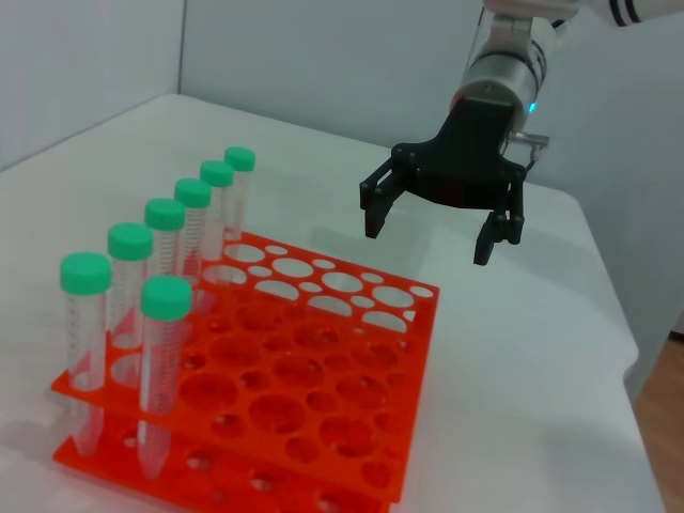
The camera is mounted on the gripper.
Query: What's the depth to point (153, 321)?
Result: That's 28.1cm.
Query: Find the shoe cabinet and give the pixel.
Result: I can't see the shoe cabinet here.
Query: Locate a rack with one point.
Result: (363, 390)
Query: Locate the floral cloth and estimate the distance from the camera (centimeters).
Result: No floral cloth in view, so I can't say.
